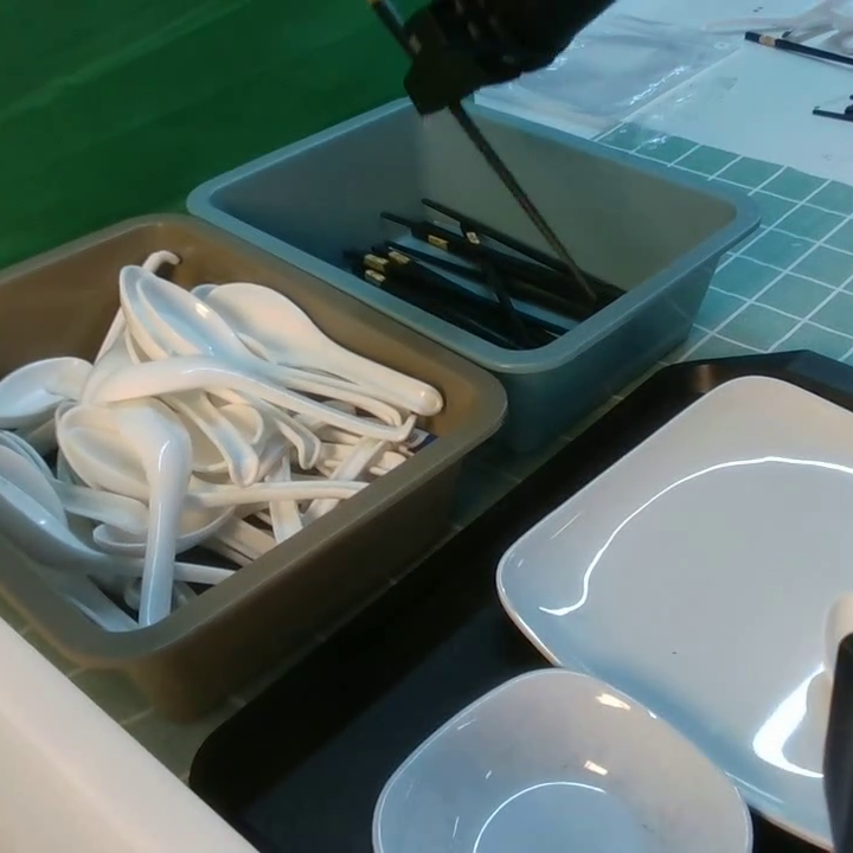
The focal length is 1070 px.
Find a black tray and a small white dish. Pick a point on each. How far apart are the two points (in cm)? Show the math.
Black tray: pixel (295, 762), depth ≈ 45.2 cm
Small white dish: pixel (553, 771), depth ≈ 43.6 cm
Difference in the image plane ≈ 10.8 cm
Depth difference = 45.2 − 43.6 = 1.6 cm
Total distance = √(difference in the image plane² + depth difference²) = √(10.8² + 1.6²) = 10.9 cm
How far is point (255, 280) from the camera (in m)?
0.61
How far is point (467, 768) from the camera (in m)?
0.43
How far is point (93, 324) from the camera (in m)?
0.65
